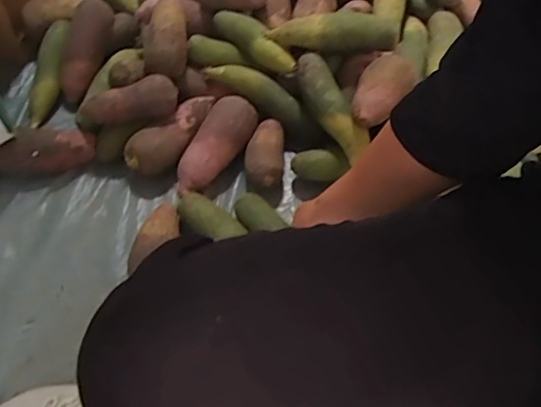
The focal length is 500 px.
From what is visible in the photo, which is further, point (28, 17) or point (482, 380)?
point (28, 17)

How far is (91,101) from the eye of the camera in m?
0.732

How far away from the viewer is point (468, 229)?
0.309 meters

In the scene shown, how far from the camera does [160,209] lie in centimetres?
72.3

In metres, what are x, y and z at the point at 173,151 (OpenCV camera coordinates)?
(-0.152, -0.082, 0.775)

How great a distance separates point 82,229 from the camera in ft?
2.419

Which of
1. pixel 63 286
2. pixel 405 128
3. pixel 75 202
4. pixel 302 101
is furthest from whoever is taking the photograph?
pixel 302 101

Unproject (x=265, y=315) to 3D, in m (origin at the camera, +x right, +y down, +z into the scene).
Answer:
(-0.002, 0.058, 0.267)

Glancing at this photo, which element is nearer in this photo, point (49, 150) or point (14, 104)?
point (49, 150)

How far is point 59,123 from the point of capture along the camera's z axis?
2.774 feet

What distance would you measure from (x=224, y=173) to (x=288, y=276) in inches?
20.59

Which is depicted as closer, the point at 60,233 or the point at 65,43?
the point at 60,233

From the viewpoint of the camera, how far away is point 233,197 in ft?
2.576

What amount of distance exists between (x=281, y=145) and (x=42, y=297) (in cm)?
40.2

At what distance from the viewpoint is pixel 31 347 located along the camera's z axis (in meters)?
0.639

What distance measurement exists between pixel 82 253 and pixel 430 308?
1.801 feet

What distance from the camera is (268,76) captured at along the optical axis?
32.77 inches

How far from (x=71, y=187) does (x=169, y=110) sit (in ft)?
0.631

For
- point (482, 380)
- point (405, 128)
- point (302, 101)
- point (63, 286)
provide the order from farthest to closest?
point (302, 101) → point (63, 286) → point (405, 128) → point (482, 380)

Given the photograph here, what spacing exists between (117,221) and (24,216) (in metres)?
0.140

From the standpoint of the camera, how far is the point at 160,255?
10.73 inches

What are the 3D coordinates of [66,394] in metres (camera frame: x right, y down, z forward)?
(-0.225, 0.208, 0.567)

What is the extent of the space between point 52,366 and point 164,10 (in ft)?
1.822
